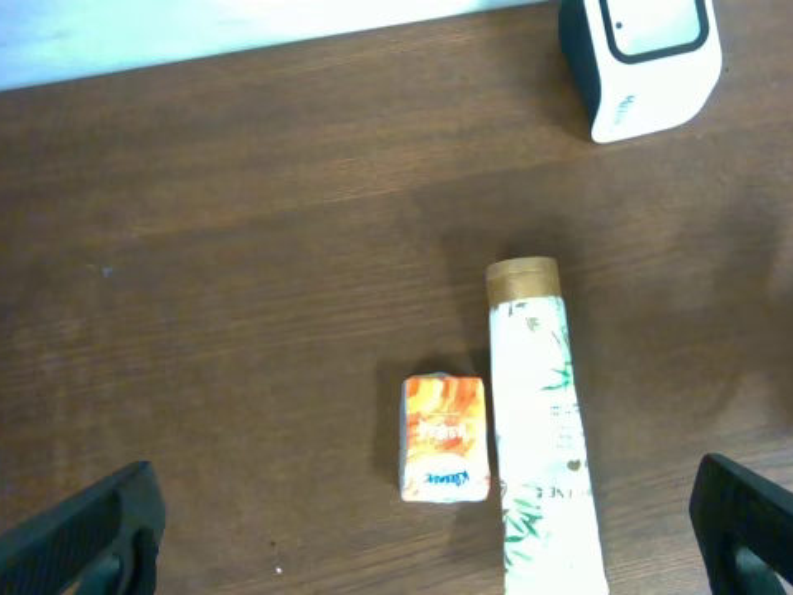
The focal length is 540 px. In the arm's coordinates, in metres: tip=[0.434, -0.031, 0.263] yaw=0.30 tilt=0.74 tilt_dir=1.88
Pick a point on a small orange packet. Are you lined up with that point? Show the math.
Small orange packet: pixel (446, 476)
Where the gripper would land, going straight down: (429, 467)
Gap right in the image ~ 0.011 m
Gap up in the image ~ -0.006 m
Image right, in the arm's axes = (cos(yaw), sin(yaw)) = (cos(0.30), sin(0.30)) = (0.955, 0.296)
Image up, in the arm's axes = (-sin(yaw), cos(yaw)) = (-0.296, 0.955)
Move = gap right * image right + gap up * image up = 0.011 * (0.955, 0.296) + (-0.006) * (-0.296, 0.955) = (0.012, -0.002) m
Target = tip + move = (0.434, -0.031) + (0.012, -0.002) = (0.446, -0.033) m
Distance to move = sqrt(0.012**2 + (-0.002)**2) = 0.012 m
Lined up (within 0.02 m)? 0.012 < 0.02, so yes
